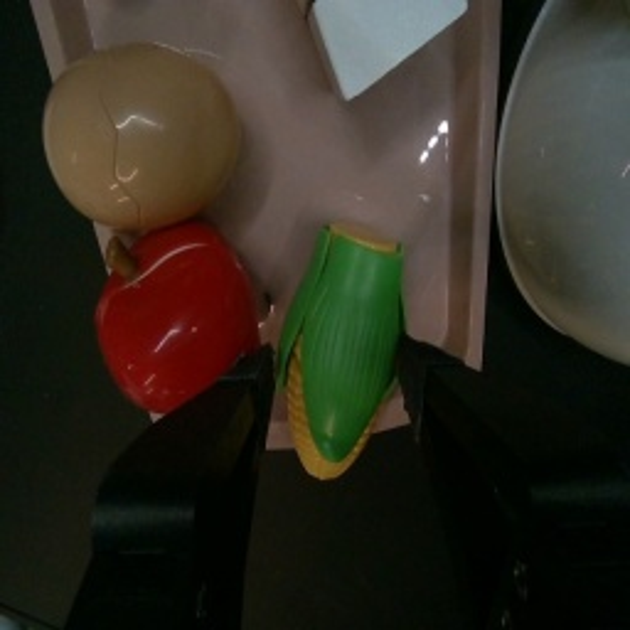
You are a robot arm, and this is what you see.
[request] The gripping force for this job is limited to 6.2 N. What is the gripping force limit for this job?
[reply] 6.2 N
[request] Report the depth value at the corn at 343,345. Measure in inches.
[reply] It's roughly 5.2 in from the lens.
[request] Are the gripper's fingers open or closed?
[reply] Open, at least partly
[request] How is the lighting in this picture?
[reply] Dim, with a few bright reflections
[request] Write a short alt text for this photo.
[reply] A robot gripper reaches toward toy food on and around a pink tray on a dark surface.
